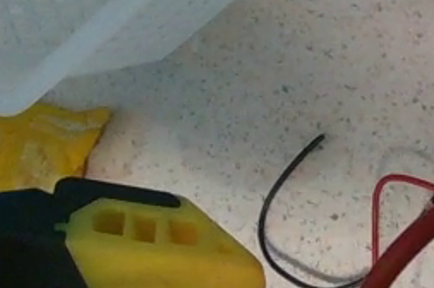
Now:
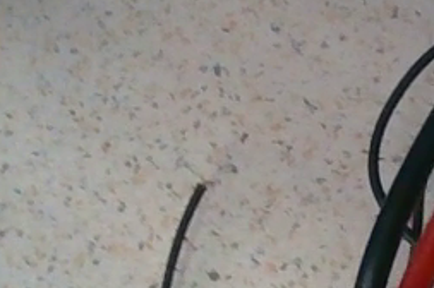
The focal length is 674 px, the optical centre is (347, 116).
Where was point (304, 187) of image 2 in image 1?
[367, 141]
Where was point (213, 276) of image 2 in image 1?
[334, 217]
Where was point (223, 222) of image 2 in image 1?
[327, 182]
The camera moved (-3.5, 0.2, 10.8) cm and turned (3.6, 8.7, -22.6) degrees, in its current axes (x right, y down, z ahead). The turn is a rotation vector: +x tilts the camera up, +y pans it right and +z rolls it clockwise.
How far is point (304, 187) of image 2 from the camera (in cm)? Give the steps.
Same point in image 1: (367, 141)
Lens distortion: small
Without the rotation = (367, 141) rotated by (-3.6, -8.7, 22.6) degrees = (247, 169)
Parallax in x = 247 - 304 = -57 px
Pixels from centre = 247 - 347 = -100 px
Depth = (focal length * move right - pixels from centre * move ahead) / parallax = (674 * (-3.5) - (-100) * 10.8) / (-57) = (-2359 - (-1080)) / (-57) = -1279 / (-57) = 22.4 cm
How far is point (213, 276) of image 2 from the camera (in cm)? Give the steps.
Same point in image 1: (334, 217)
Lens distortion: small
Without the rotation = (334, 217) rotated by (-3.6, -8.7, 22.6) degrees = (185, 229)
Parallax in y = 229 - 276 = -47 px
Pixels from centre = 229 - 116 = 113 px
Depth = (focal length * move down - pixels from centre * move ahead) / parallax = (674 * 0.2 - 113 * 10.8) / (-47) = (134.8 - 1220.4) / (-47) = -1085.6 / (-47) = 23.1 cm
